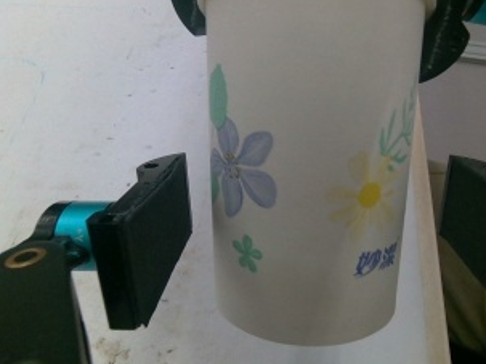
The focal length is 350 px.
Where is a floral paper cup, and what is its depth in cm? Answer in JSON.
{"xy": [308, 154], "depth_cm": 7.8}
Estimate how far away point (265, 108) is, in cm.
7.7
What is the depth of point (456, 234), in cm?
9.2
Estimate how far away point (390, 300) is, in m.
0.096
